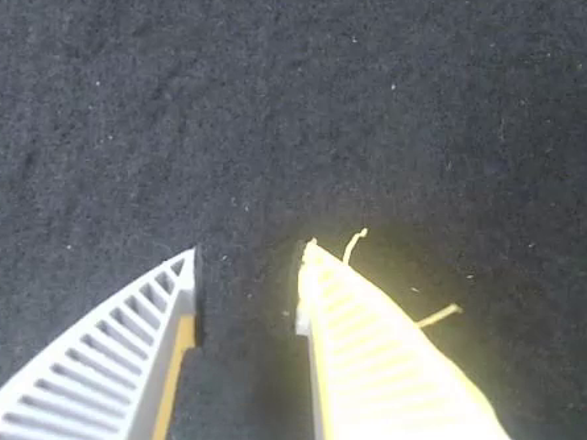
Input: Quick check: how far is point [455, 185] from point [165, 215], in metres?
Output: Point [165, 215] lies at a distance from point [455, 185] of about 0.081m.
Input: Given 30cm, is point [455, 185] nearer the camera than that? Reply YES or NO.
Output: YES
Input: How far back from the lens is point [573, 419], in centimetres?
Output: Point [573, 419] has a depth from the camera of 15.9cm.
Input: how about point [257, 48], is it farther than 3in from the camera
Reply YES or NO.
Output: YES
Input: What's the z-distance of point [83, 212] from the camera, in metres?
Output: Along the camera's viewing axis, point [83, 212] is 0.162m out.
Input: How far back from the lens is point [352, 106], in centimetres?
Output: From the viewpoint of this photo, point [352, 106] is 17.4cm away.
